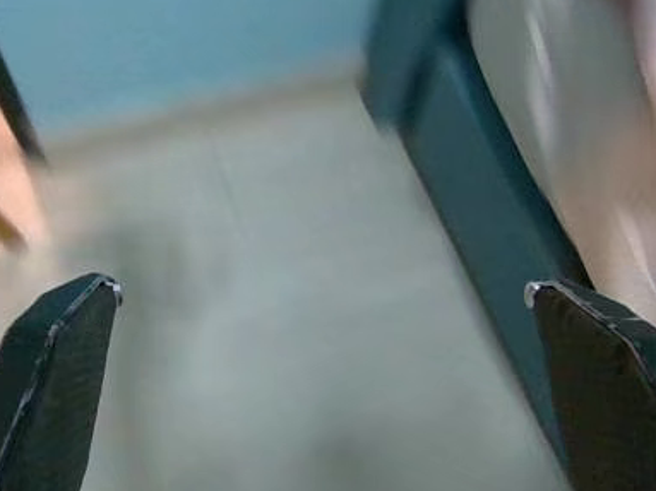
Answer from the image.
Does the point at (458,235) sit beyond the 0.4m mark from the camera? Yes.
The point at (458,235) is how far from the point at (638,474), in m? 0.778m.
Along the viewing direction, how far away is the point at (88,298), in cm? 9.5cm.
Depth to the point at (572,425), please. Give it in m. 0.101m.
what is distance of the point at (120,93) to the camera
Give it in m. 0.807m.
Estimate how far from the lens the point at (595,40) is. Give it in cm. 48.6cm.
